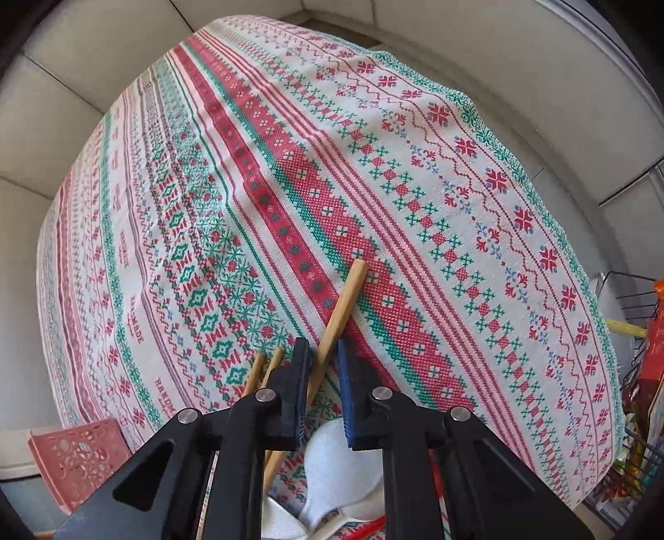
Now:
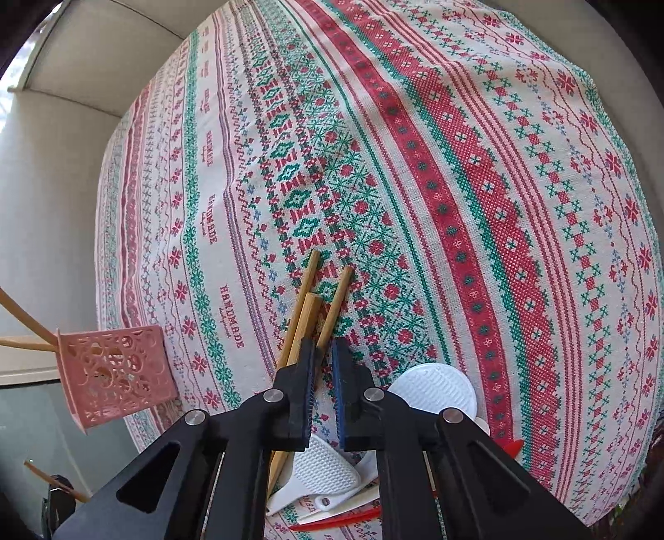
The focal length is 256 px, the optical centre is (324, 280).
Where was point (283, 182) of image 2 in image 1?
[184, 283]
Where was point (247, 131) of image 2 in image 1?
[152, 231]
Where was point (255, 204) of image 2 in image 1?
[167, 305]
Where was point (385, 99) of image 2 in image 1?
[257, 189]
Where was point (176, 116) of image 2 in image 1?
[95, 211]
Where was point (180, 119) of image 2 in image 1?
[98, 216]
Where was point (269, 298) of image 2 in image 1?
[194, 386]
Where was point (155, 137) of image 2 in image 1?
[79, 233]
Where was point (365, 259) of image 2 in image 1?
[260, 343]
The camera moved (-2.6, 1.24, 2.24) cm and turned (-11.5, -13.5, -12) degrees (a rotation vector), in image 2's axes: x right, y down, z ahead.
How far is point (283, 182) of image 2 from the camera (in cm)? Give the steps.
Same point in image 1: (184, 283)
Lens distortion: too large to triangulate
Depth ≈ 13.9 cm
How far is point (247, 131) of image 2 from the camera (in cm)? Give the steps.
Same point in image 1: (152, 231)
Lens distortion: too large to triangulate
Depth ≈ 15.9 cm
